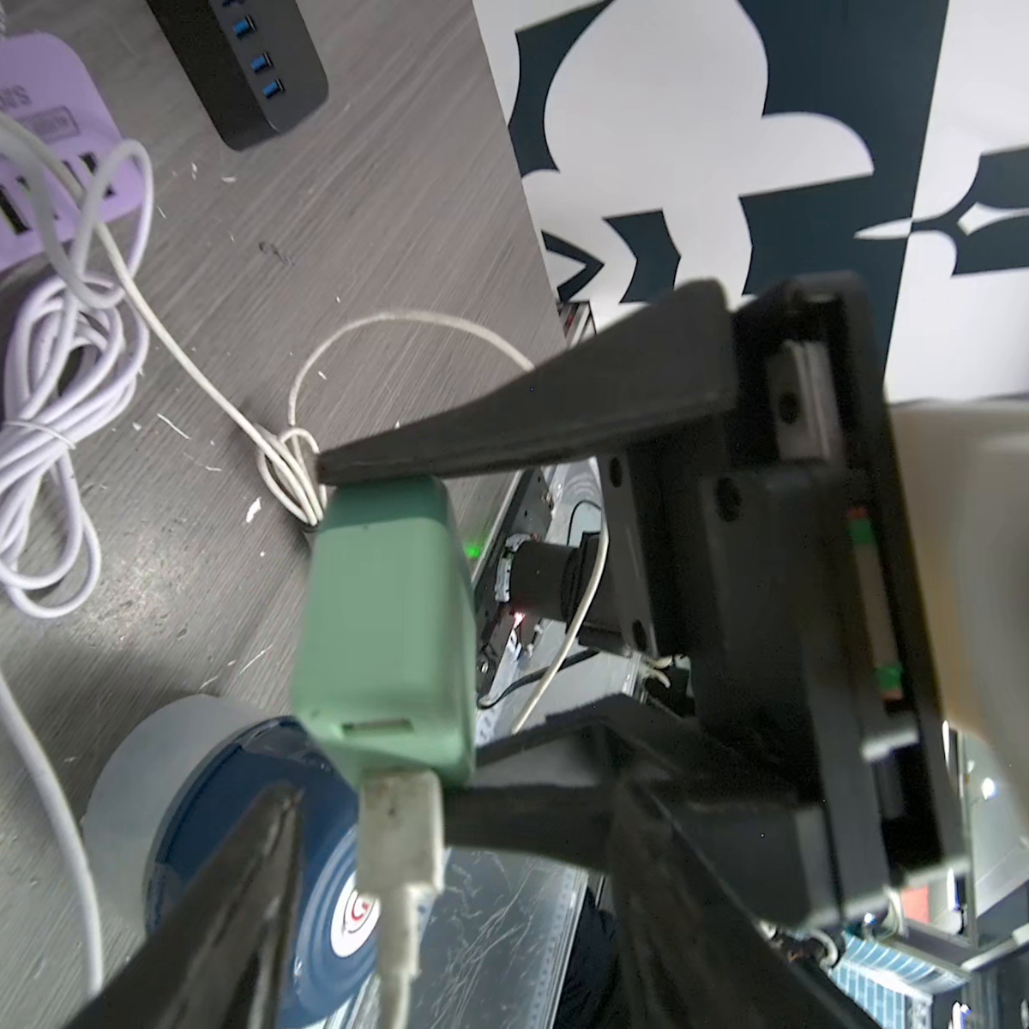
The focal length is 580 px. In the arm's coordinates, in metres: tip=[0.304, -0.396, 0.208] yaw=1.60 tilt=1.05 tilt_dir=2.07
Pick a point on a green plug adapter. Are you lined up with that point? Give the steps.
Green plug adapter: at (386, 652)
Going straight down, the gripper lands at: (445, 820)
Gap right in the image ~ -0.014 m
Gap up in the image ~ 0.030 m
Image right, in the arm's axes = (cos(yaw), sin(yaw)) = (cos(1.60), sin(1.60)) = (-0.029, 1.000)
Image up, in the arm's axes = (-sin(yaw), cos(yaw)) = (-1.000, -0.029)
Move = gap right * image right + gap up * image up = -0.014 * (-0.029, 1.000) + 0.030 * (-1.000, -0.029) = (-0.030, -0.015) m
Target = tip + move = (0.304, -0.396) + (-0.030, -0.015) = (0.274, -0.411) m
Distance to move = sqrt((-0.030)**2 + (-0.015)**2) = 0.034 m
Lined up (within 0.02 m)? 0.034 >= 0.02, so no
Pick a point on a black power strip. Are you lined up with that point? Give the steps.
Black power strip: at (243, 45)
Going straight down, the gripper lands at: (445, 820)
Gap right in the image ~ 0.082 m (as if seen from straight overhead; perspective puts the point's pixel left of the landing spot)
Gap up in the image ~ 0.210 m
Image right, in the arm's axes = (cos(yaw), sin(yaw)) = (cos(1.60), sin(1.60)) = (-0.029, 1.000)
Image up, in the arm's axes = (-sin(yaw), cos(yaw)) = (-1.000, -0.029)
Move = gap right * image right + gap up * image up = 0.082 * (-0.029, 1.000) + 0.210 * (-1.000, -0.029) = (-0.212, 0.076) m
Target = tip + move = (0.304, -0.396) + (-0.212, 0.076) = (0.092, -0.320) m
Distance to move = sqrt((-0.212)**2 + 0.076**2) = 0.225 m
Lined up (within 0.02 m)? 0.225 >= 0.02, so no
